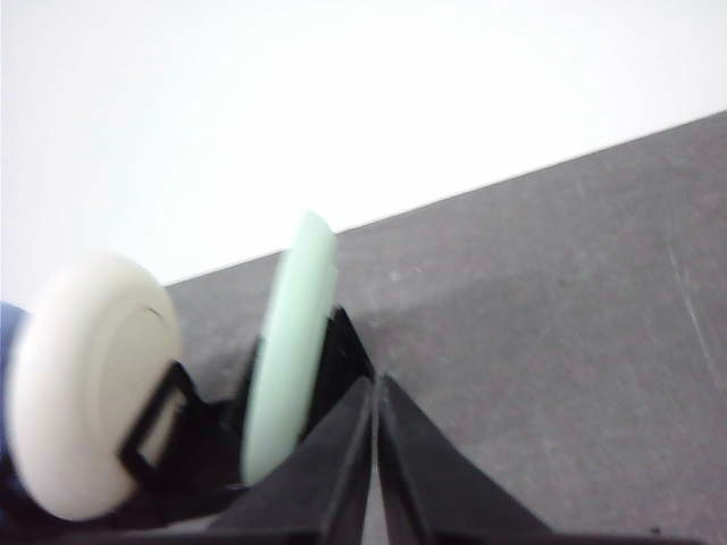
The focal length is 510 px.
Quick one: depth of the point at (138, 521)?
(A) 403 mm
(B) 787 mm
-> (A) 403 mm
Quick one: depth of the point at (596, 503)?
(A) 545 mm
(B) 293 mm
-> (B) 293 mm
Quick one: depth of the point at (461, 348)?
(A) 696 mm
(B) 449 mm
(C) 290 mm
(D) 1078 mm
-> (B) 449 mm
Quick one: depth of the point at (214, 95)?
(A) 710 mm
(B) 1454 mm
-> (A) 710 mm
Quick one: depth of the point at (573, 429)?
(A) 656 mm
(B) 175 mm
(C) 339 mm
-> (C) 339 mm
Quick one: depth of the point at (415, 215)?
(A) 741 mm
(B) 1060 mm
-> (A) 741 mm
Estimate depth: the point at (256, 293).
(A) 711 mm
(B) 348 mm
-> (A) 711 mm
